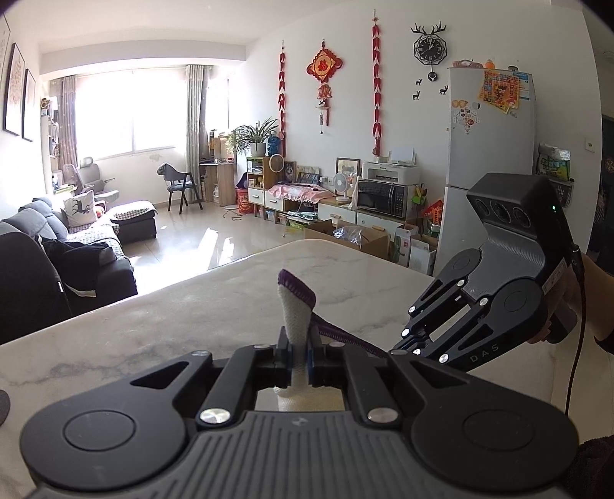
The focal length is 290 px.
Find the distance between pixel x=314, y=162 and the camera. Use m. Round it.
Approx. 3.03 m.
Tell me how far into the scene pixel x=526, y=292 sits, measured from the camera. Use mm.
Approx. 135 mm.
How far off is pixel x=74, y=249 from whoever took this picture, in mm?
Approx. 921 mm.
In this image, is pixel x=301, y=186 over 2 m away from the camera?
Yes.
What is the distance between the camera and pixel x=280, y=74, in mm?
Approx. 2973 mm.
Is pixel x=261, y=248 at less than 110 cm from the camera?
No.
